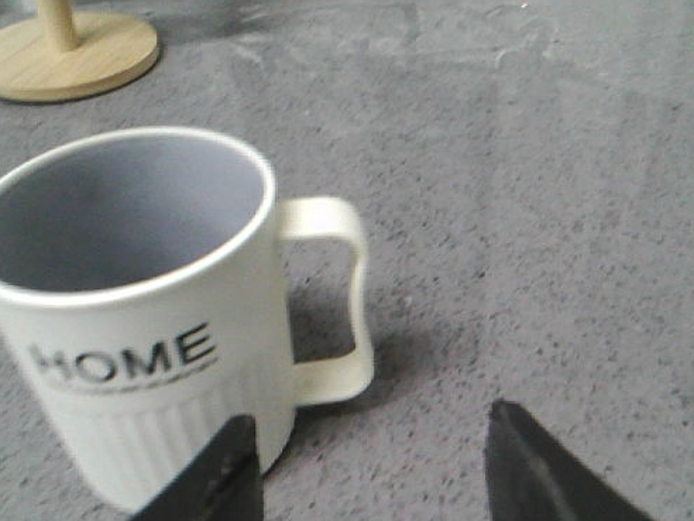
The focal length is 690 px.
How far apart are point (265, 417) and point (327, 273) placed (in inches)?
4.19

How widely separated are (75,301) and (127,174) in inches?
3.02

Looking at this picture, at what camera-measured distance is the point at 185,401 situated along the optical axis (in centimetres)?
19.2

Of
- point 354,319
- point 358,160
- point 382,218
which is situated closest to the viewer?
point 354,319

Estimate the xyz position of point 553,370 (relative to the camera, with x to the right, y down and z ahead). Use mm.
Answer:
(79, 42, 264)

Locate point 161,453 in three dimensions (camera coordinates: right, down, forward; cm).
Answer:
(-5.4, 5.6, 20.4)

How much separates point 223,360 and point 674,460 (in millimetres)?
154

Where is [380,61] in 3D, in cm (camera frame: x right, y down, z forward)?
(2.4, -14.0, 49.4)

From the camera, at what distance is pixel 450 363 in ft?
0.89

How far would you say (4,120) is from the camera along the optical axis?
0.45 m

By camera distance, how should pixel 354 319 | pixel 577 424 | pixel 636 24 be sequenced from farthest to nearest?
pixel 636 24
pixel 577 424
pixel 354 319

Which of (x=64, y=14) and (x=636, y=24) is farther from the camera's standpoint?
(x=636, y=24)

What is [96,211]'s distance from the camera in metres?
0.23

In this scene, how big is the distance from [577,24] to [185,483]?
52.1 centimetres

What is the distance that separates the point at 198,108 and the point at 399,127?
0.433ft

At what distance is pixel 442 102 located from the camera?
440 mm

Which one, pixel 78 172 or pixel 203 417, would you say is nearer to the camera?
pixel 203 417

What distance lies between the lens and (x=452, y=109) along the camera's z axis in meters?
0.43

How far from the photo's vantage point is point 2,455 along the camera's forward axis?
0.25 m

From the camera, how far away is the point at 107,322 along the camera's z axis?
0.17 metres

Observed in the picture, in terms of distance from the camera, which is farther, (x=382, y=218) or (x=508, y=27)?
(x=508, y=27)

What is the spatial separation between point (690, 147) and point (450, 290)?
182 millimetres

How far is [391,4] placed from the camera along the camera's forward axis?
577mm
